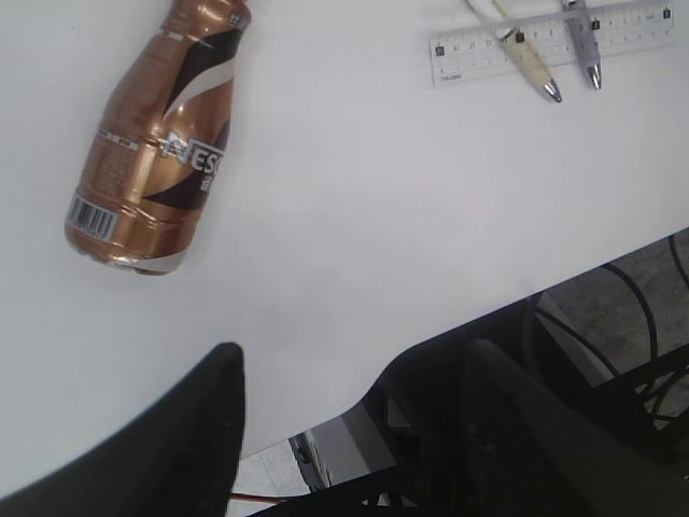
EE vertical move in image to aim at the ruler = Up.
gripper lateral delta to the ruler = Right 6.8 cm.
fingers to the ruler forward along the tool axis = 23.8 cm.
